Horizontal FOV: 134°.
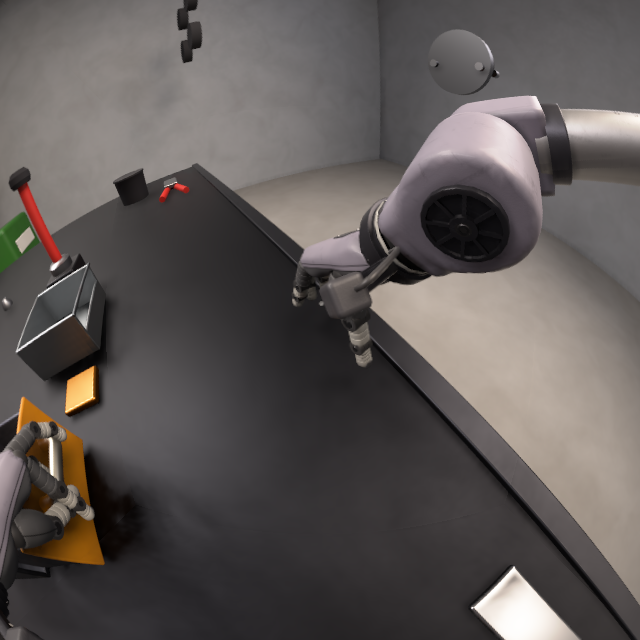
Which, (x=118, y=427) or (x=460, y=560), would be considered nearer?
(x=460, y=560)

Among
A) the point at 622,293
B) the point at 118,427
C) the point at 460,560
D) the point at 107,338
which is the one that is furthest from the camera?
the point at 622,293

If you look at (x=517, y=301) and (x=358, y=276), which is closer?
(x=358, y=276)

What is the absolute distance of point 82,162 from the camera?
1.950 metres

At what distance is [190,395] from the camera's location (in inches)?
11.80

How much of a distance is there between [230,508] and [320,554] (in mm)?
95

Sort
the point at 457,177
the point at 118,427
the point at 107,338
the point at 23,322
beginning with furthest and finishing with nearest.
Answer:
the point at 23,322, the point at 107,338, the point at 118,427, the point at 457,177

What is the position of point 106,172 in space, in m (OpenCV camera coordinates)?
(-2.565, -1.772, 2.226)

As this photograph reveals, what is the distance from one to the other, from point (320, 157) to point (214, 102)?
6.007 ft

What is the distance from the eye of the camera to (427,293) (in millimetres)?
1662

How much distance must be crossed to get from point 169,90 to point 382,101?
10.818 feet

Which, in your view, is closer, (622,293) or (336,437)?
(336,437)

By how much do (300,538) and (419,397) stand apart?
0.634 feet

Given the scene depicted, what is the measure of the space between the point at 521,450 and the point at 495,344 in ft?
2.077

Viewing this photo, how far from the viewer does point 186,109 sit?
7.581 ft

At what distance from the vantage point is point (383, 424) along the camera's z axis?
266 millimetres

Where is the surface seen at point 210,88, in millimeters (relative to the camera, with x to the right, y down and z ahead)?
(-1327, -2805, 2275)

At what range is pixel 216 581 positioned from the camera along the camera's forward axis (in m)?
0.154

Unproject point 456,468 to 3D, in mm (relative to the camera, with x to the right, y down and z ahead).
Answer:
(137, 149, 222)

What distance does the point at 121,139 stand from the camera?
2095 millimetres

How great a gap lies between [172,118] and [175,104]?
7.24 inches

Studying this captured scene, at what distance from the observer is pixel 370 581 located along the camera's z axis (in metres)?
0.156

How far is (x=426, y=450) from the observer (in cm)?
24.0
